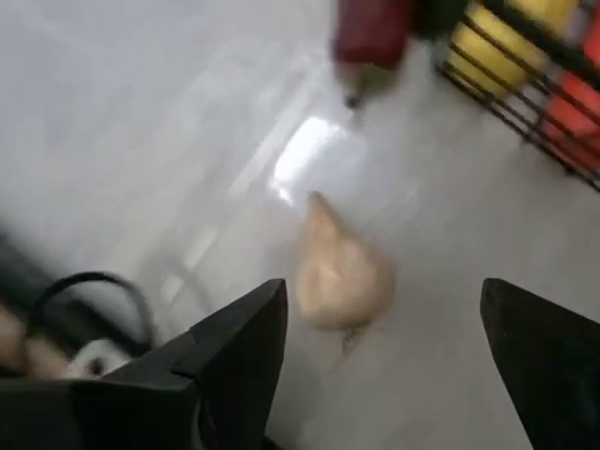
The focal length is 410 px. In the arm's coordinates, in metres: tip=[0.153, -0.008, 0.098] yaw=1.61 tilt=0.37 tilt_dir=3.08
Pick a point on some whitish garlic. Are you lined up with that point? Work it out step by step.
Whitish garlic: pixel (341, 278)
Where the gripper would land: (363, 272)
Gap right in the image ≈ -0.010 m
Gap up in the image ≈ -0.003 m
Image right, in the arm's axes = (cos(yaw), sin(yaw)) = (cos(1.61), sin(1.61)) = (-0.039, 0.999)
Image up, in the arm's axes = (-sin(yaw), cos(yaw)) = (-0.999, -0.039)
Move = gap right * image right + gap up * image up = -0.010 * (-0.039, 0.999) + (-0.003) * (-0.999, -0.039) = (0.003, -0.010) m
New position = tip + move = (0.153, -0.008) + (0.003, -0.010) = (0.156, -0.018) m
Distance to move = sqrt(0.003^2 + (-0.010)^2) = 0.010 m
Lined up (within 0.02 m)? 0.010 < 0.02, so yes
